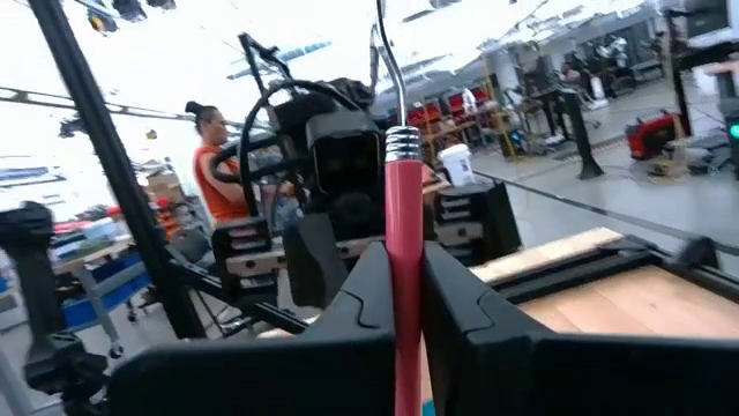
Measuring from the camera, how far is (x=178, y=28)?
3.746 metres

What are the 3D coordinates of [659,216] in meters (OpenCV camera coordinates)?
(2.091, 0.082, 2.649)

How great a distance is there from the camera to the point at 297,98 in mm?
287

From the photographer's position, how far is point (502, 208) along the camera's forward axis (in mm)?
2709

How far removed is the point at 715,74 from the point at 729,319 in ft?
12.779

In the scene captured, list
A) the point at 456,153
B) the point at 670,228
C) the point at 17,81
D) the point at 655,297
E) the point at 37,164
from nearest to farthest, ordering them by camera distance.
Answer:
the point at 655,297
the point at 670,228
the point at 17,81
the point at 37,164
the point at 456,153

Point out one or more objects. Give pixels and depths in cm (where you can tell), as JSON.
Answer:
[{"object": "silver collar", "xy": [402, 143], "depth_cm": 10.0}, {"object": "person", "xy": [213, 150]}]

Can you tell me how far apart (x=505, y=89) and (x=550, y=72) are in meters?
0.651

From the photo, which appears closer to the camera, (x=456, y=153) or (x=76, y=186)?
(x=76, y=186)

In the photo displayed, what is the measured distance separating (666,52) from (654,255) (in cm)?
381.1

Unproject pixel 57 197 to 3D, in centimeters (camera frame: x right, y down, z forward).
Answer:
(-288.6, -7.6, 344.4)

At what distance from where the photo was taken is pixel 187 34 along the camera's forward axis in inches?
150.87

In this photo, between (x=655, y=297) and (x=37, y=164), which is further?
(x=37, y=164)

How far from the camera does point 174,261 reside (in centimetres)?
59.3

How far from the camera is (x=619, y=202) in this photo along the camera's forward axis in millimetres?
3139

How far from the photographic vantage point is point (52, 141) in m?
3.417

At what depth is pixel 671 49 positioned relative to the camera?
327.1 cm

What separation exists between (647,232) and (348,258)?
2.949m
